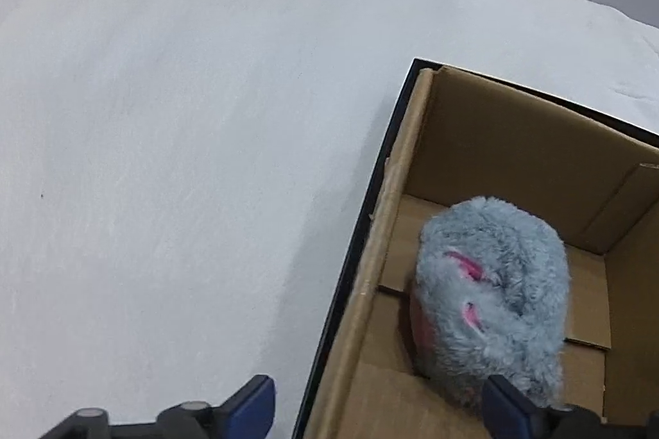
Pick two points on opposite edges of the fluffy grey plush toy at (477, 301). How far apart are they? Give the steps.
True size ≈ 6.5 cm
Edges: (411, 298), (568, 307)
Size in pixels = √((568 - 411)² + (307 - 298)²) = 157 px
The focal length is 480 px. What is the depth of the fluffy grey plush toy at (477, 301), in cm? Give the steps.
Depth = focal length · true size / size in pixels = 480 · 6.5 / 157 = 19.9 cm
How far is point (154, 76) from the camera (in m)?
0.33
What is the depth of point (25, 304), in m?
0.22
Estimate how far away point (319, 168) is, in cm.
29.7
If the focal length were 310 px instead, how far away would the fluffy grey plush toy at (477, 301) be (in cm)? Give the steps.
Depth = focal length · true size / size in pixels = 310 · 6.5 / 157 = 12.8 cm
